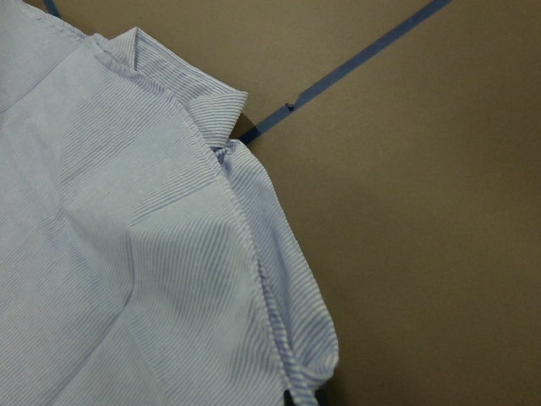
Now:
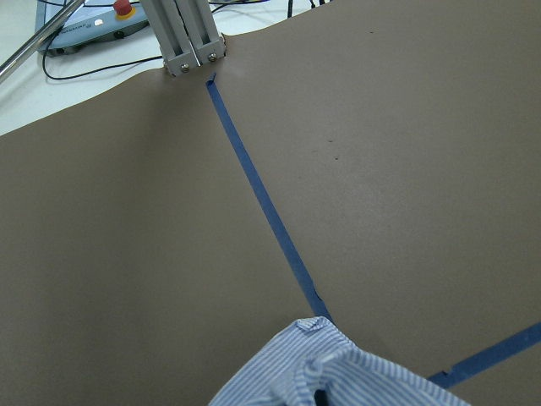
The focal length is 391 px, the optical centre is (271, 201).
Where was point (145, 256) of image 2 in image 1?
out of view
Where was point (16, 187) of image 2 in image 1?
out of view
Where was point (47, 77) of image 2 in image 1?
out of view
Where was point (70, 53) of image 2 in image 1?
out of view
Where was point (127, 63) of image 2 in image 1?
out of view
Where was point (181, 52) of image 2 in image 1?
out of view
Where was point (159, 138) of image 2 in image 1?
out of view
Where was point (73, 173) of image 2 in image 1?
out of view
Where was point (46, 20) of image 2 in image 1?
out of view
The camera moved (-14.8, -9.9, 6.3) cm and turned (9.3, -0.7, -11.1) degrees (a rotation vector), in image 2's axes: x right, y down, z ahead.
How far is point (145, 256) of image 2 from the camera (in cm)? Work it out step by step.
Same point in image 1: out of view, so can't triangulate
Depth ≈ 32.4 cm
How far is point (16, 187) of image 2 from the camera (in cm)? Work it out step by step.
Same point in image 1: out of view, so can't triangulate
Depth ≈ 39.3 cm
